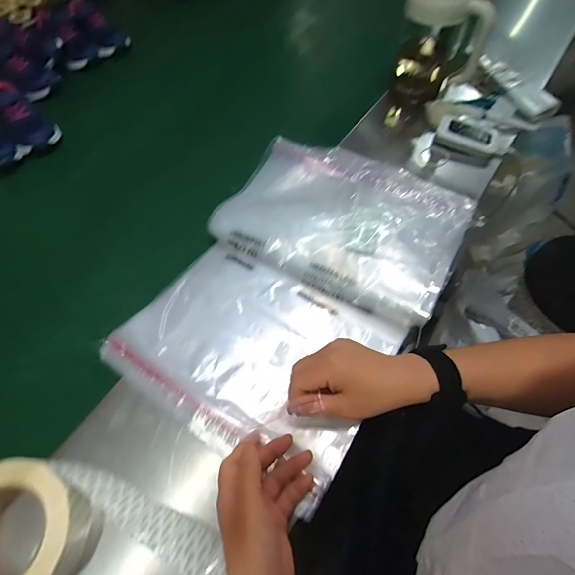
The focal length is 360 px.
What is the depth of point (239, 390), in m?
0.412
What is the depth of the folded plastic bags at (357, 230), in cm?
49.8
